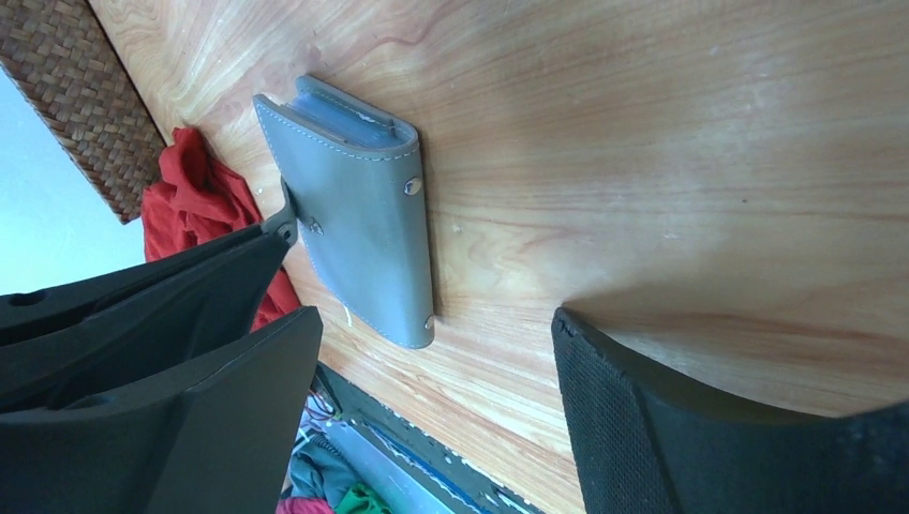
How does the red cloth at (197,203) compare with the card holder at (345,149) in distance from the camera? Pick farther or closer.
[A] closer
[B] farther

[B] farther

Compared with the card holder at (345,149), is the red cloth at (197,203) on the right or the left in the picture?
[A] left
[B] right

[A] left

